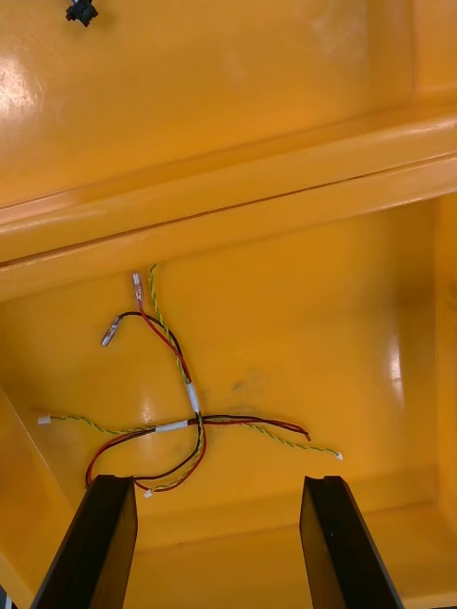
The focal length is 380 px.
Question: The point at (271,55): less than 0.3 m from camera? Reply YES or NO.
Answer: YES

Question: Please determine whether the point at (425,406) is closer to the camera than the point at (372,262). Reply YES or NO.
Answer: NO

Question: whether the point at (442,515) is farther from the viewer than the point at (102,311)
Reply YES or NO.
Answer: YES

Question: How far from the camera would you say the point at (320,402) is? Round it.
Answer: Roughly 0.27 m

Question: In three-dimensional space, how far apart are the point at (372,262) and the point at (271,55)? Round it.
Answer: Roughly 0.13 m

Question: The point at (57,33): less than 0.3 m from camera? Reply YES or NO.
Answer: YES

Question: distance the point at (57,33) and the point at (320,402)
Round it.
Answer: Roughly 0.26 m

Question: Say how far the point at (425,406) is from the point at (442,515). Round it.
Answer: Roughly 0.10 m

